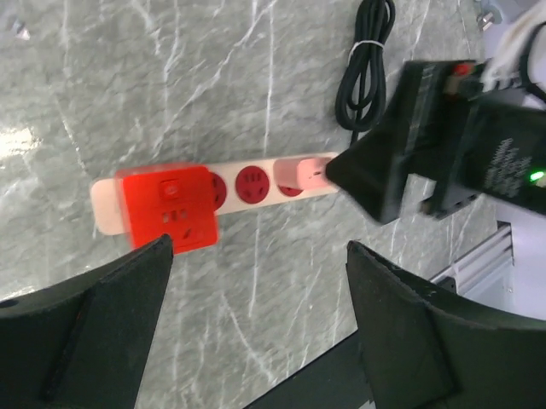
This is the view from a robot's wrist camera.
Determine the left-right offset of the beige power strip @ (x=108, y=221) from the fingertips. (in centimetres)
left 12.6 centimetres
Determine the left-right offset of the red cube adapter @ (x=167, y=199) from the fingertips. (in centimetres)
left 6.5 centimetres
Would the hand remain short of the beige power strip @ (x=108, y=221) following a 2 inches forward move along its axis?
yes
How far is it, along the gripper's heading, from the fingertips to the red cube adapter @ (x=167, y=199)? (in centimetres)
roughly 6.4 centimetres
